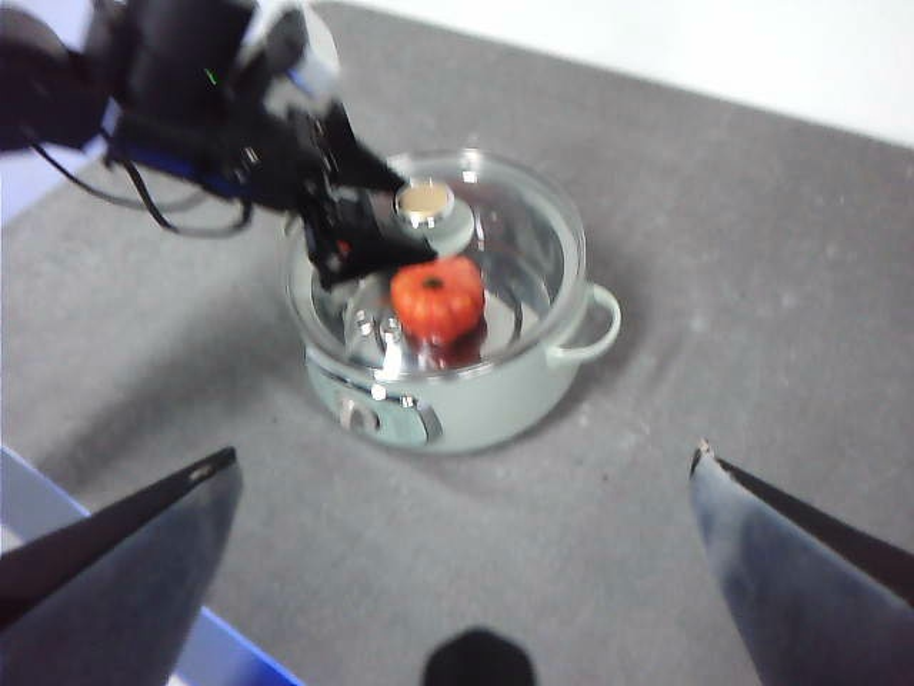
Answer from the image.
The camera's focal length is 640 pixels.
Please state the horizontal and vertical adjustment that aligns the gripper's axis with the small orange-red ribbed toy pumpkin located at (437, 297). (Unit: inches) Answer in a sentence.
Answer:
The alignment correction needed for the small orange-red ribbed toy pumpkin located at (437, 297) in the gripper frame is 0.9 in to the left and 3.3 in down.
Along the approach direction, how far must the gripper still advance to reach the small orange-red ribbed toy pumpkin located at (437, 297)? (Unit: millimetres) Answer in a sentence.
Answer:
Only counting the approach direction, the small orange-red ribbed toy pumpkin located at (437, 297) is forward of the fingertip plane by 385 mm.
